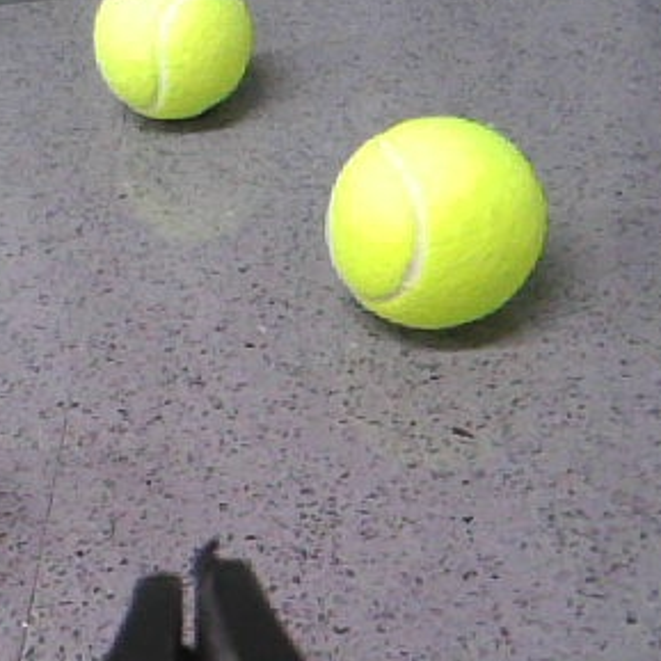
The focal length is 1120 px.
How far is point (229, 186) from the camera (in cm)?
45.5
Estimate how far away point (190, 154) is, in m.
0.48
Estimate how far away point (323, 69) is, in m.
0.52
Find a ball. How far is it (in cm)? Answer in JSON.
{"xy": [440, 211], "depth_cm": 33.2}
